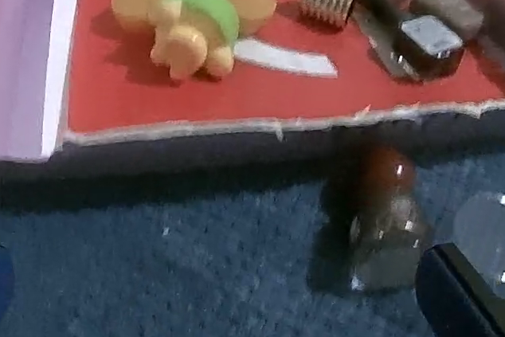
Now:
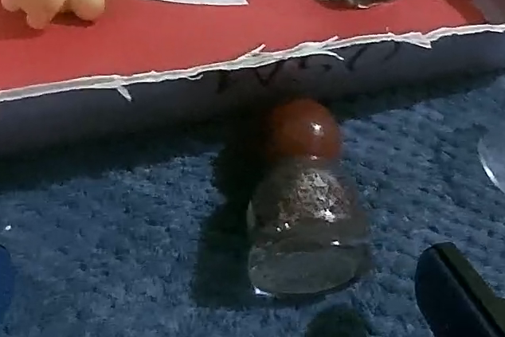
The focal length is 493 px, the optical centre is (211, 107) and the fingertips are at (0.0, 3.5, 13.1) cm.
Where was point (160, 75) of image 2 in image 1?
[304, 124]
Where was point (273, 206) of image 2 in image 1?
[370, 222]
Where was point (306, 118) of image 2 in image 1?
[392, 161]
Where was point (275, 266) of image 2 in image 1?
[371, 264]
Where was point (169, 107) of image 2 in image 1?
[292, 148]
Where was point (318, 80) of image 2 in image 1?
[399, 137]
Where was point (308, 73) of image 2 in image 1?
[395, 131]
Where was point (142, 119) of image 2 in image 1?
[270, 155]
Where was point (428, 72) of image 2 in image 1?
[478, 135]
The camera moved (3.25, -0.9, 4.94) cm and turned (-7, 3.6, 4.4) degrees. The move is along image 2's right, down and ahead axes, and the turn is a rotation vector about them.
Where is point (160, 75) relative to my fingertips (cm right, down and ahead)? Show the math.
In image 1: (304, 124)
Lens distortion: small
With the camera's turn undone = (304, 124) rotated by (7, -3.6, -4.4) degrees = (271, 58)
Parallax in x = 271 - 160 = 111 px
Pixels from centre = 271 - 211 = 60 px
Depth = (focal length * move right - pixels from centre * move ahead) / parallax = (493 * 3.25 - 60 * 4.94) / 111 = (1602.25 - 296.4) / 111 = 1305.85 / 111 = 11.8 cm
Right of the camera = (x - centre x) * depth / focal length = (160 - 211) * 11.8 / 493 = -1.2 cm
Down from the camera = (y - centre y) * depth / focal length = (75 - 107) * 11.8 / 493 = -0.8 cm
Offset = (right, down, depth) - fingertips = (-1.2, -0.8, 11.8) - (0.0, 3.5, 13.1) = (-1.2, -4.3, -1.3) cm
Between the fingers? no
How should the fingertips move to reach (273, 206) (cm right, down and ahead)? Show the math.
In image 1: (370, 222)
Lens distortion: too large to triangulate
Depth ~ 11.8 cm
Right of the camera = (x - centre x) * depth / focal length = (273 - 211) * 11.8 / 493 = 1.5 cm
Down from the camera = (y - centre y) * depth / focal length = (206 - 107) * 11.8 / 493 = 2.4 cm
Offset = (right, down, depth) - fingertips = (1.5, 2.4, 11.8) - (0.0, 3.5, 13.1) = (1.5, -1.1, -1.3) cm
Between the fingers? maybe
